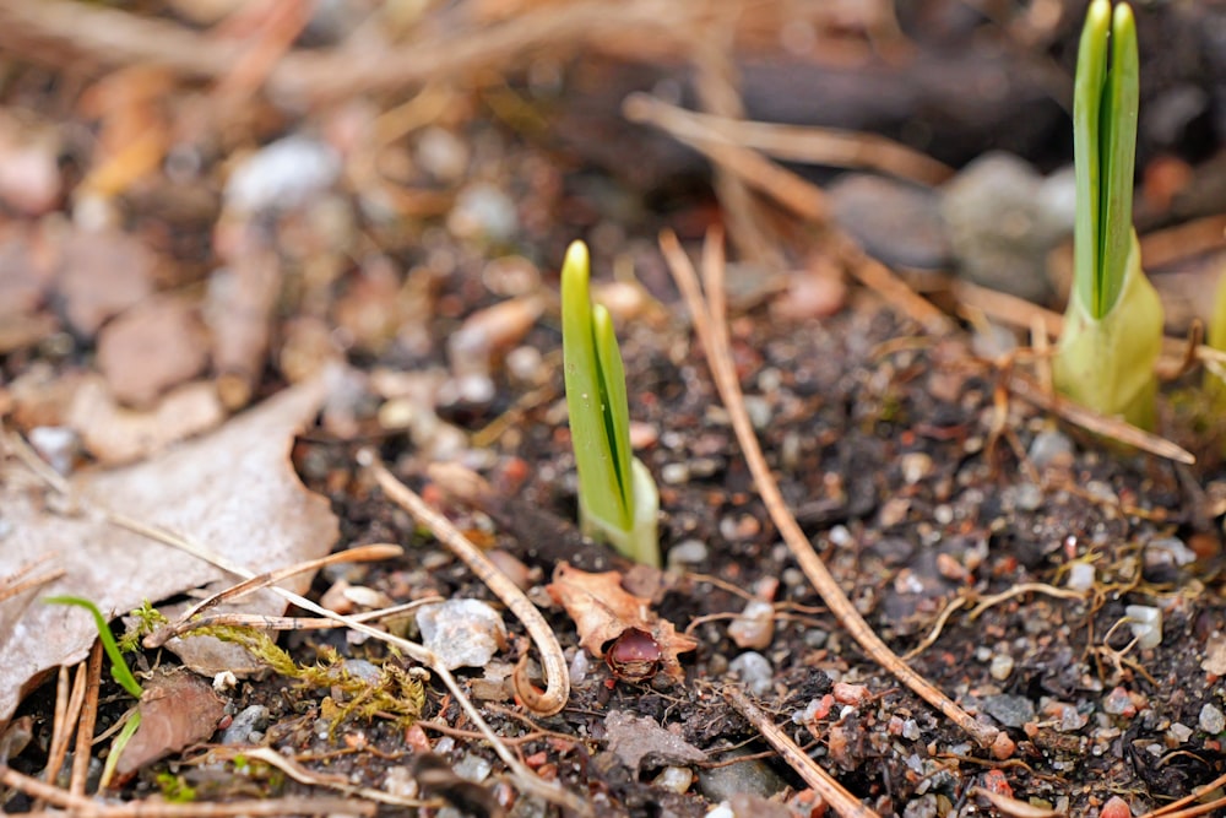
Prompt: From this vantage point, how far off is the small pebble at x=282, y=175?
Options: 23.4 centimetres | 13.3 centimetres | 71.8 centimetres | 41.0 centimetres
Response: 23.4 centimetres

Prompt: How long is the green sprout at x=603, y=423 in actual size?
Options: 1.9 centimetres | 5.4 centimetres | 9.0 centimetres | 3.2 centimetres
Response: 3.2 centimetres

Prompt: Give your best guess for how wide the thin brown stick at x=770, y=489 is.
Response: 0.2 centimetres.

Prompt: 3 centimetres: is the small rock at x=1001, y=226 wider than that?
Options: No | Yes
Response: No

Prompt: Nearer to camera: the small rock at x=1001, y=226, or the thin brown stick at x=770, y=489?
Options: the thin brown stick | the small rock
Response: the thin brown stick

